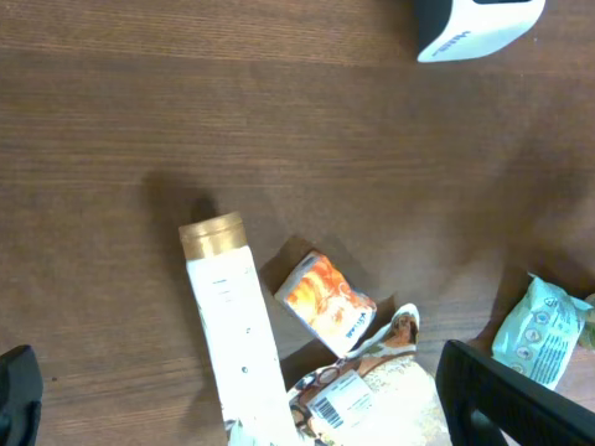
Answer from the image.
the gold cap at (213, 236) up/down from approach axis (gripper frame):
down 6.0 cm
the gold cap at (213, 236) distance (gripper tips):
18.9 cm
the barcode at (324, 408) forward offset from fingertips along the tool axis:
15.2 cm
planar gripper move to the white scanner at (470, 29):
right 18.2 cm and up 7.2 cm
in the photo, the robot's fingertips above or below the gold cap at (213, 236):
below
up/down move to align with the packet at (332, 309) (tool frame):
down 13.3 cm
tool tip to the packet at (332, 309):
24.4 cm
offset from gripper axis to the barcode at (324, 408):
right 6.6 cm and down 20.2 cm
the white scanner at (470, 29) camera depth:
31.7 cm
